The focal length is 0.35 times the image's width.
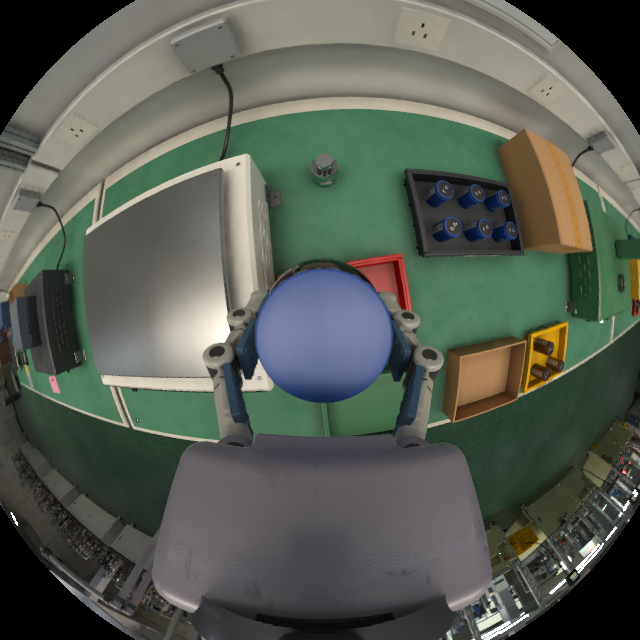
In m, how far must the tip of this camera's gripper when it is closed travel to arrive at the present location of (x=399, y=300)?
0.257

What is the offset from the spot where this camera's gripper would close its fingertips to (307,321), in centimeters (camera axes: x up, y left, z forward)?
(-0.3, 0.6, -6.8)

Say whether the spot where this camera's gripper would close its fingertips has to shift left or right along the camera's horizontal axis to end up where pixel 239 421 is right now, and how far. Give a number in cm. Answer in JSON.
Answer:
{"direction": "left", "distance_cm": 3.1}

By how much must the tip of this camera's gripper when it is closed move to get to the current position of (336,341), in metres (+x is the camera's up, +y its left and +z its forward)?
(-0.010, -0.003, -0.067)

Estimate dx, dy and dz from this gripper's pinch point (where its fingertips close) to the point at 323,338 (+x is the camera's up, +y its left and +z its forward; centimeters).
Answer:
(-0.9, 0.1, -6.8)

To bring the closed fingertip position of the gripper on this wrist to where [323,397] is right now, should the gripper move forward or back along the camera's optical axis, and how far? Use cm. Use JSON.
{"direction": "back", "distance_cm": 6.5}

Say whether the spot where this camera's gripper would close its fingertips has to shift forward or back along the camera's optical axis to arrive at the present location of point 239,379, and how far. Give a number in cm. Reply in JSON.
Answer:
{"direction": "back", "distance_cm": 3.9}

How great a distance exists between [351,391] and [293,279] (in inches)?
1.70

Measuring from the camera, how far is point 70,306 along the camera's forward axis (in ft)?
1.190

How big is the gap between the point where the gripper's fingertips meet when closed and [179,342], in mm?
206

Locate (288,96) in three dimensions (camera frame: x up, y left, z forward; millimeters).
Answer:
(482, 68, 303)

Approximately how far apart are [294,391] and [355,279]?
4.4cm

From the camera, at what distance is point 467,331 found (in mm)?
366

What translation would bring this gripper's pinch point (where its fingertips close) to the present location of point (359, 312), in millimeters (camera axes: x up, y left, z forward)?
(-1, -11, -69)

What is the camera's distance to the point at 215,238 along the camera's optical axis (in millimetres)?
222

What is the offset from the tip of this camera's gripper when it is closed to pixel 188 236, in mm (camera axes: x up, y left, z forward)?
(97, 160, 82)

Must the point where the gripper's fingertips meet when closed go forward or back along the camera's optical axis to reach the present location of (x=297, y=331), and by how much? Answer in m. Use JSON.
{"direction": "back", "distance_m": 0.068}

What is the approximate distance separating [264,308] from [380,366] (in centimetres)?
4.4

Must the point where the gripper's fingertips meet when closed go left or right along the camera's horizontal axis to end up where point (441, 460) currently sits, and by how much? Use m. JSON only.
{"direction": "right", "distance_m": 0.027}

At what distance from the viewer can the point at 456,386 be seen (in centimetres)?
33.6
